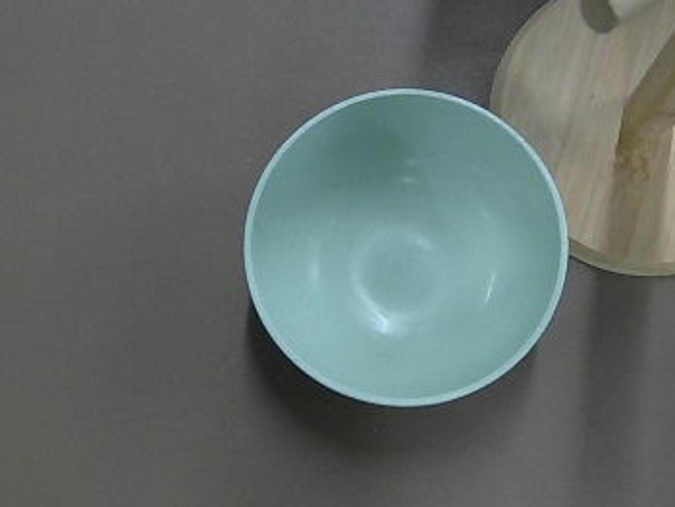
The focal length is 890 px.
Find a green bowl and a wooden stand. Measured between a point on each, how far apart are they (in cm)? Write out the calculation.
Green bowl: pixel (407, 247), depth: about 41.8 cm
Wooden stand: pixel (643, 83), depth: about 38.3 cm
Difference across the image: about 12.3 cm
Depth difference = 41.8 - 38.3 = 3.5 cm
Straight-line distance = sqrt(difference across the image^2 + depth difference^2) = sqrt(12.3^2 + 3.5^2) = 12.8 cm
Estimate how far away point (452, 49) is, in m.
0.446
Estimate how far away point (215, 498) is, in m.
0.409
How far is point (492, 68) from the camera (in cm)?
44.4
